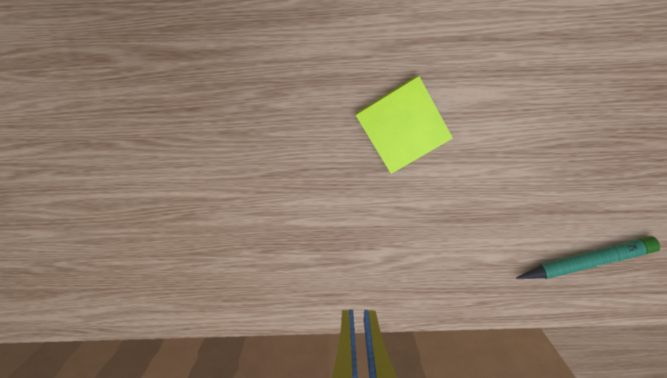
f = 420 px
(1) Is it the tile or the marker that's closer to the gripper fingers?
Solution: the tile
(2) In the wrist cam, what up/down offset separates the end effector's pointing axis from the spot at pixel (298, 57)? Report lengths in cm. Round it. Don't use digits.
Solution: eight centimetres up
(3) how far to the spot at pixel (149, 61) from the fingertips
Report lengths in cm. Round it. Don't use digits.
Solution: thirty-one centimetres
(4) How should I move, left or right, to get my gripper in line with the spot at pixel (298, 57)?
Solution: left
